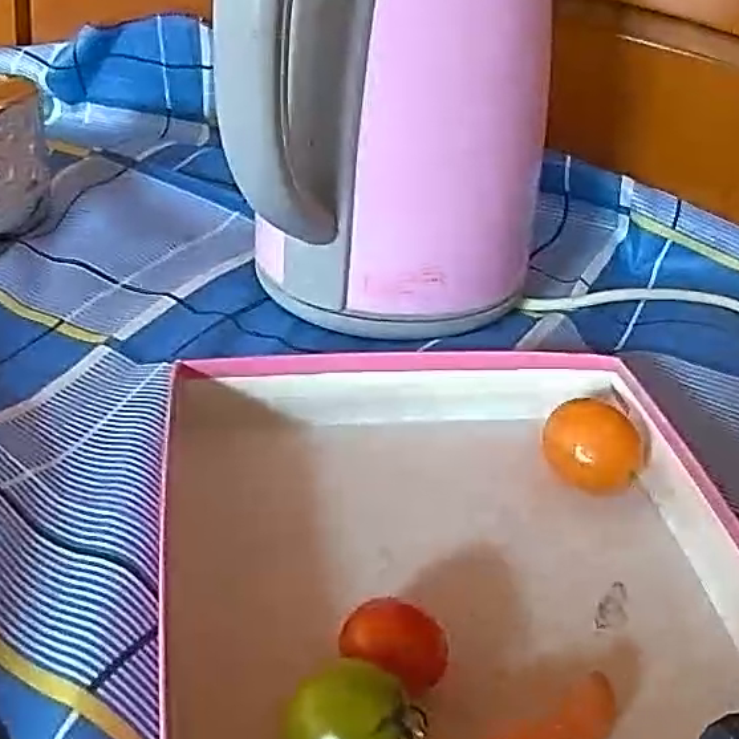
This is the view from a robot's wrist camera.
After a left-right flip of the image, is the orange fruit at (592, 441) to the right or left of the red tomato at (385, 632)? left
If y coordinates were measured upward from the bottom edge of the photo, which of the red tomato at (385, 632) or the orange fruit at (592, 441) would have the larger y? the orange fruit
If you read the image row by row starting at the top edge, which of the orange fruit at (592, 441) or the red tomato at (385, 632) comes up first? the orange fruit
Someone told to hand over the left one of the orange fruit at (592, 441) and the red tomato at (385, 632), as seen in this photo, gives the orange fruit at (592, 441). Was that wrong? yes
